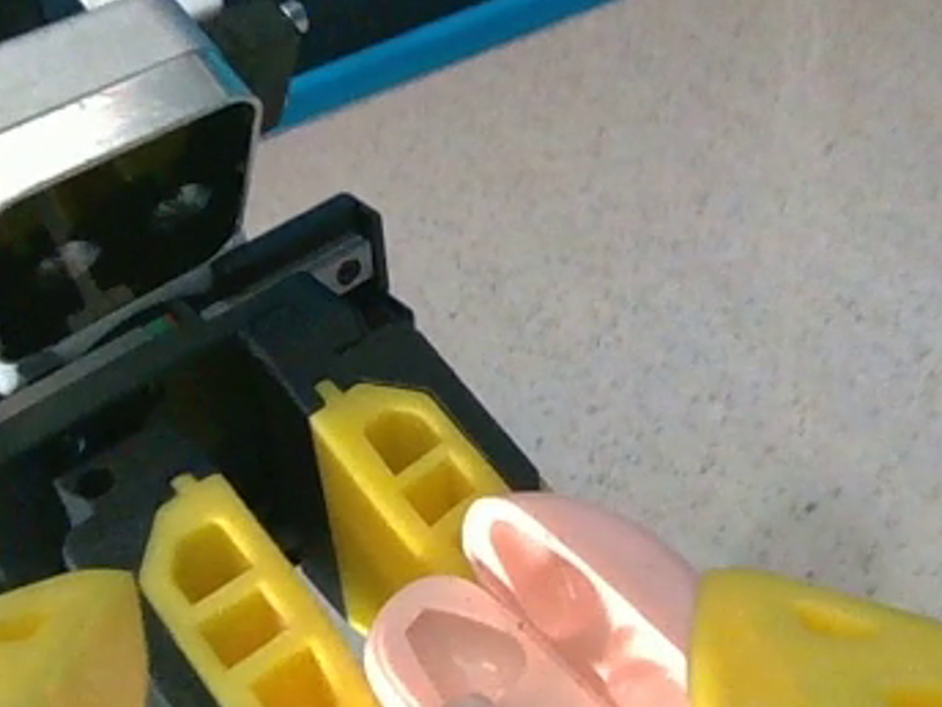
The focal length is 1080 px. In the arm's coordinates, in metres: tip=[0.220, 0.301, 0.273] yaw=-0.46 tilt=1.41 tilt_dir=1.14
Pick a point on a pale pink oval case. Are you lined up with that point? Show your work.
Pale pink oval case: at (568, 637)
Where the gripper would land if lowered vertically: below the picture
Error right in the picture: about 0.012 m
Error up in the picture: about 0.032 m
Picture right, in the arm's axes = (cos(yaw), sin(yaw)) = (cos(-0.46), sin(-0.46)) = (0.896, -0.444)
Picture up, in the arm's axes = (-sin(yaw), cos(yaw)) = (0.444, 0.896)
Move = error right * picture right + error up * picture up = 0.012 * (0.896, -0.444) + 0.032 * (0.444, 0.896) = (0.025, 0.023) m
Goal = tip + move = (0.220, 0.301) + (0.025, 0.023) = (0.245, 0.324) m
Distance to move = sqrt(0.025^2 + 0.023^2) = 0.034 m
Lined up (within 0.02 m)? 0.034 >= 0.02, so no
